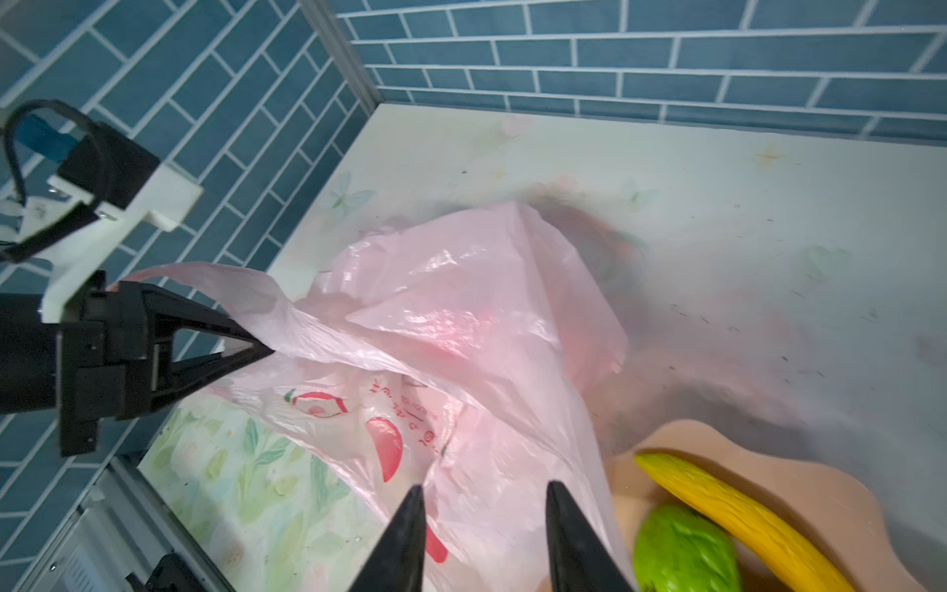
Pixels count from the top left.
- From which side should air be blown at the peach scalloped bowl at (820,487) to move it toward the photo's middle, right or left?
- right
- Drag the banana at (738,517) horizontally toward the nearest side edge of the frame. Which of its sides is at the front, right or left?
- right
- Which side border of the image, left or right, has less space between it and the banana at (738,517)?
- right
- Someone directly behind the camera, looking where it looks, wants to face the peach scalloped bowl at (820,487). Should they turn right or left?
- right
